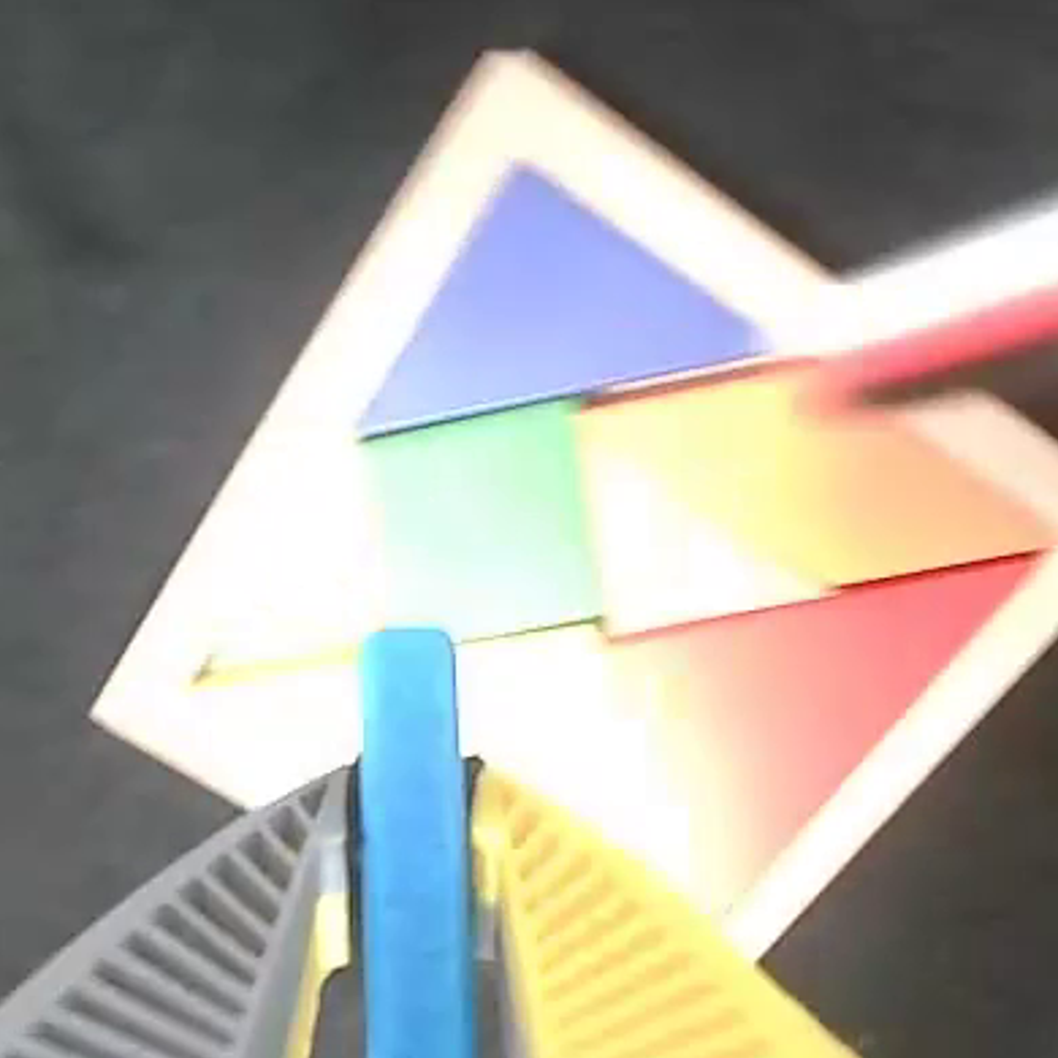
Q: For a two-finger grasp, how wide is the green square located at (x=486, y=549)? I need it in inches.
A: 1.2 in
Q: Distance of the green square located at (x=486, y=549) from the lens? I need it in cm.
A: 19.7 cm
